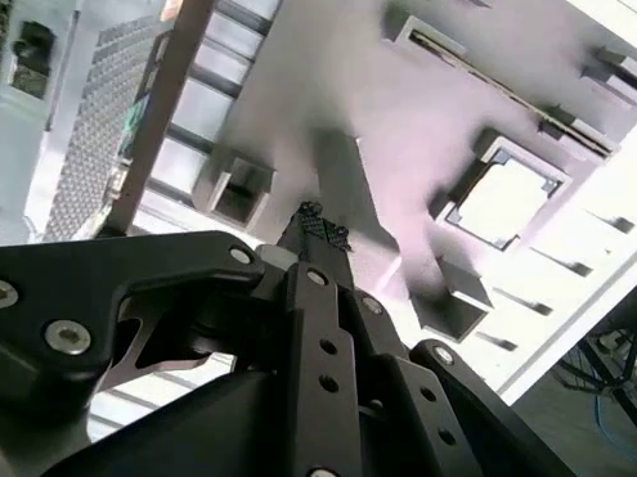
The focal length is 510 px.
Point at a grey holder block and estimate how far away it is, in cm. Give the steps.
Position in the image: (452, 315)
Opposite edges: (431, 331), (472, 273)
Apparent size = sqrt((472 - 431)^2 + (331 - 273)^2) = 71 px
Actual size ≈ 5.1 cm
Distance = focal length * actual size / apparent size = 510 * 5.1 / 71 = 36.6 cm
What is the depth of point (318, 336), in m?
0.095
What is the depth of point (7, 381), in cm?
6.7
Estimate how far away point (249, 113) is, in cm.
30.9
